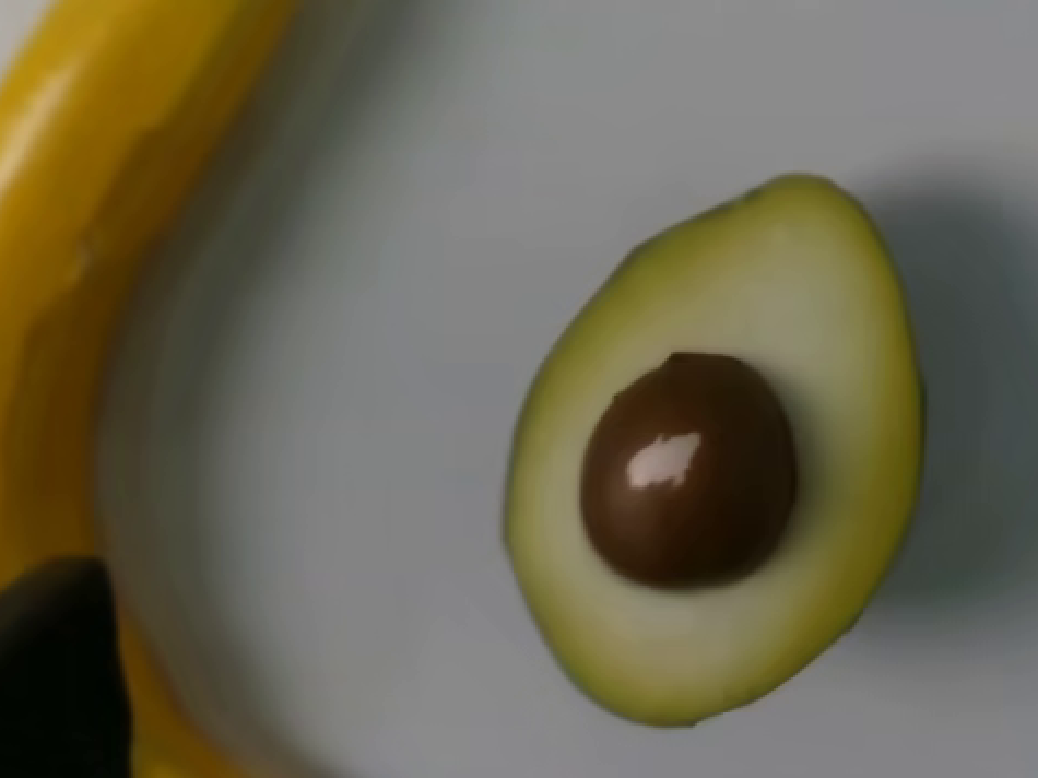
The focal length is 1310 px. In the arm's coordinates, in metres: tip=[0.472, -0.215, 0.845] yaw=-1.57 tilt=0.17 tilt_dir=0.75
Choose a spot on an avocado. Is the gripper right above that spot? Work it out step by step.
Avocado: pixel (717, 453)
Spot straight below the gripper: (673, 298)
Gap right in the picture ≈ 0.008 m
Gap up in the picture ≈ -0.019 m
Picture right, in the arm's axes = (cos(yaw), sin(yaw)) = (cos(-1.57), sin(-1.57)) = (0.001, -1.000)
Picture up, in the arm's axes = (-sin(yaw), cos(yaw)) = (1.000, 0.001)
Move = gap right * picture right + gap up * picture up = 0.008 * (0.001, -1.000) + (-0.019) * (1.000, 0.001) = (-0.019, -0.008) m
New position = tip + move = (0.472, -0.215) + (-0.019, -0.008) = (0.453, -0.223) m
Length of the move = sqrt((-0.019)^2 + (-0.008)^2) = 0.021 m
Lined up (within 0.02 m)? 0.021 >= 0.02, so no
